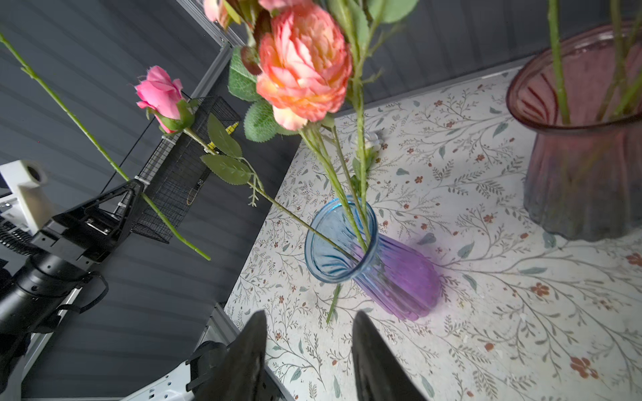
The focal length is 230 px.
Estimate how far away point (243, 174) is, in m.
0.27
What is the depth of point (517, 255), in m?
0.32
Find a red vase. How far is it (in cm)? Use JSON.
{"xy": [576, 174], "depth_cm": 21.2}
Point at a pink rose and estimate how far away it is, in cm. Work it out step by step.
Location: (306, 61)
Edge pixels: (256, 83), (346, 45)
Size in pixels = sqrt((346 - 256)^2 + (83 - 45)^2) = 98 px
Real size: about 6.3 cm
Depth = focal length * real size / size in pixels = 230 * 6.3 / 98 = 14.8 cm
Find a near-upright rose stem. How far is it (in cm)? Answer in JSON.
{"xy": [553, 13], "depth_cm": 18.0}
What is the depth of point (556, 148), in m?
0.21
